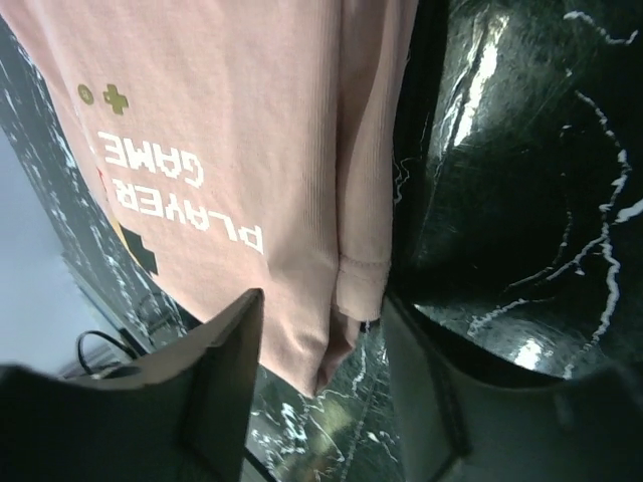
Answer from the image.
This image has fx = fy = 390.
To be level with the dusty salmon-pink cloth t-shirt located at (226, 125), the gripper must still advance 28 mm.
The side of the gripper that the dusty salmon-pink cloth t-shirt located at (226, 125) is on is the left.
